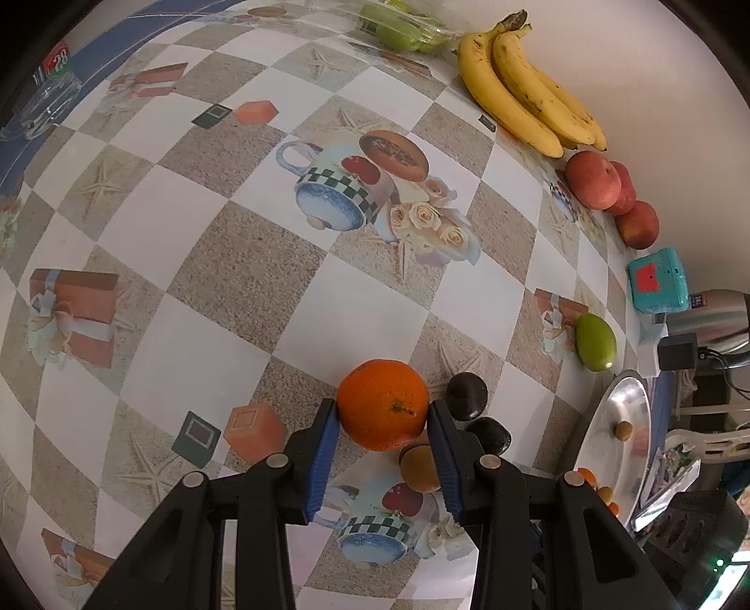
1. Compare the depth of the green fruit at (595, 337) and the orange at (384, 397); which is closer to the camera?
Depth-wise, of the green fruit at (595, 337) and the orange at (384, 397), the nearer is the orange.
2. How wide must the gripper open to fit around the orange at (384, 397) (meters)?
Measured across, the orange at (384, 397) comes to 0.04 meters.
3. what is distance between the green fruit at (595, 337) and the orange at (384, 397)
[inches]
Between the green fruit at (595, 337) and the orange at (384, 397), the distance is 8 inches.
